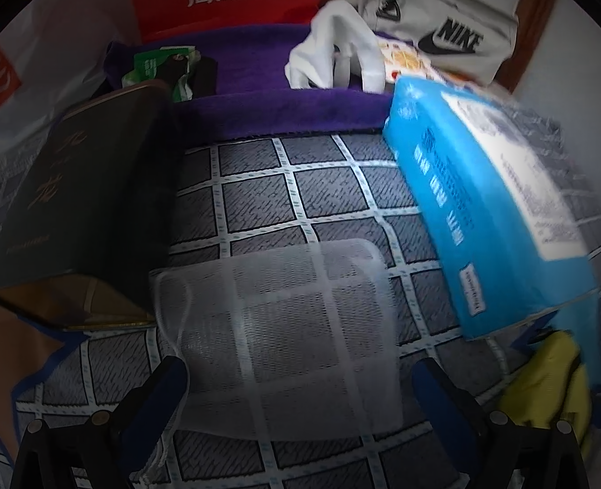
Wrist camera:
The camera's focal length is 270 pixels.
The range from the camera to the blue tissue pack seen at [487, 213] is 96mm.
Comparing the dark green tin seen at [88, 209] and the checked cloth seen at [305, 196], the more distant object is the checked cloth.
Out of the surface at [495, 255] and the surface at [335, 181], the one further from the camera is the surface at [335, 181].
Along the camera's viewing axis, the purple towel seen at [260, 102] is 152mm out.
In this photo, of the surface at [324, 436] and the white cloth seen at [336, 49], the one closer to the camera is the surface at [324, 436].
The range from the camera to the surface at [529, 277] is 78mm.
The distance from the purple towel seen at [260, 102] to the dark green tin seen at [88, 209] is 119mm.
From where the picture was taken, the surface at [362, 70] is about 180mm away.
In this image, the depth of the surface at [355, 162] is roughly 172mm.
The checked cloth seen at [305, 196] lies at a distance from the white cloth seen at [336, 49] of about 127mm.
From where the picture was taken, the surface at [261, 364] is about 107mm away.
